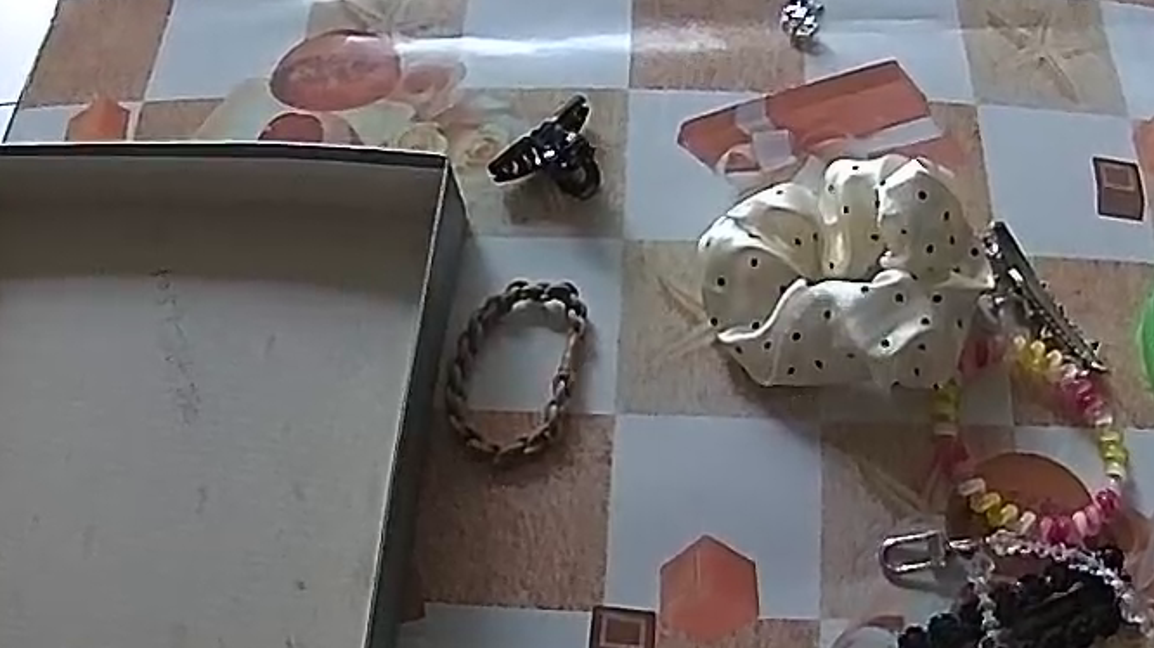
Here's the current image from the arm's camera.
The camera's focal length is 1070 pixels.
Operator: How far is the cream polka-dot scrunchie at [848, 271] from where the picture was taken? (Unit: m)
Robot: around 0.334 m
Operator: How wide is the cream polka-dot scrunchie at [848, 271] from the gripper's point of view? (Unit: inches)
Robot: around 3.7 in
